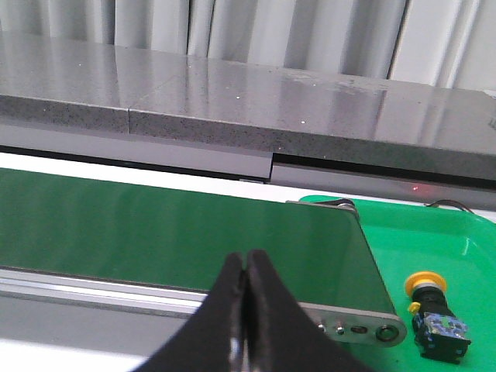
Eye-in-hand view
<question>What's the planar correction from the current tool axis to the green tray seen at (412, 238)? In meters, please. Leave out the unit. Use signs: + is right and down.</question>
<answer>(+0.210, +0.177)</answer>
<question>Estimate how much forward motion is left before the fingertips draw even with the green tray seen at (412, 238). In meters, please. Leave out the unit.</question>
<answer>0.340</answer>
